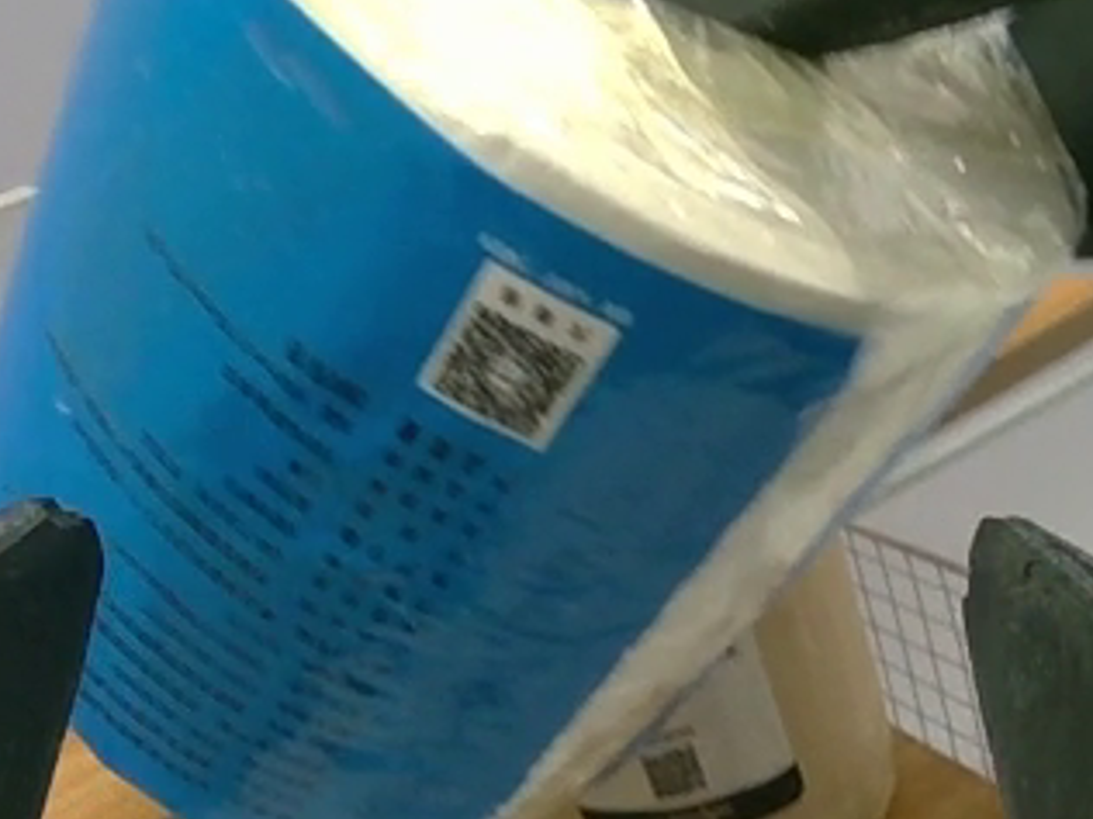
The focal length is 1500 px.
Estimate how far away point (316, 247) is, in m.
0.136
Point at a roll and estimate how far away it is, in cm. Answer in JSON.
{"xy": [513, 278], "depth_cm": 13.0}
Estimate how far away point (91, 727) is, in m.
0.179
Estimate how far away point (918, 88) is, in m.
0.167
